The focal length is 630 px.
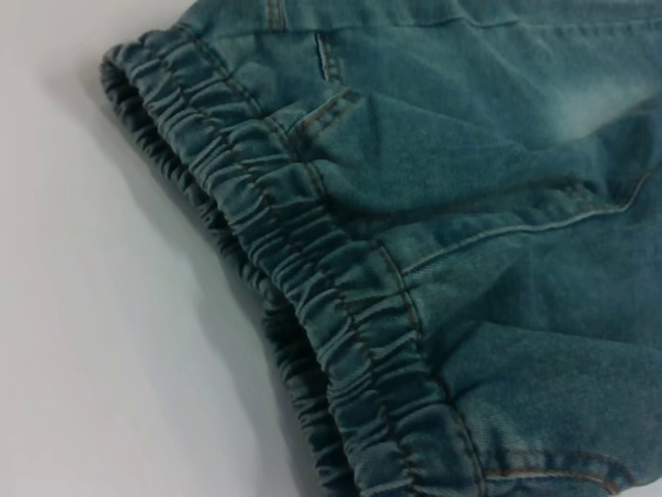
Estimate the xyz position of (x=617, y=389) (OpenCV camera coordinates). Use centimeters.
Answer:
(10.8, 5.1, 23.4)

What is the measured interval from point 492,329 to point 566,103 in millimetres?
222

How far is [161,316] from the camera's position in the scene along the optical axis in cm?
22.1

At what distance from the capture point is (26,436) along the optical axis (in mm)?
187

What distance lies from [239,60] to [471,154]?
0.356 feet

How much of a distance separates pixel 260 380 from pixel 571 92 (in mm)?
296

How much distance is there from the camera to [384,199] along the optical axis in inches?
9.71

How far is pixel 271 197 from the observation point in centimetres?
23.1

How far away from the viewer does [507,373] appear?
0.734 feet

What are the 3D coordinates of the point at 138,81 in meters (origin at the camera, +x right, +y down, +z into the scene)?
(-0.070, -0.065, 0.242)

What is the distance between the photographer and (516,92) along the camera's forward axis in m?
0.374

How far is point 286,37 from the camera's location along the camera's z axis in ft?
0.981

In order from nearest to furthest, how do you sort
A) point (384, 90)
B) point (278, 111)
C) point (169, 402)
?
point (169, 402)
point (278, 111)
point (384, 90)

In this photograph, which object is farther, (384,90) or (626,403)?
(384,90)

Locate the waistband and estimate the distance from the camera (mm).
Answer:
(309, 269), 223 mm

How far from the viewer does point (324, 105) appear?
0.257 meters

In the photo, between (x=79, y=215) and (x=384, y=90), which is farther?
(x=384, y=90)

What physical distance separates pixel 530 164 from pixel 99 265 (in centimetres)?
18.8
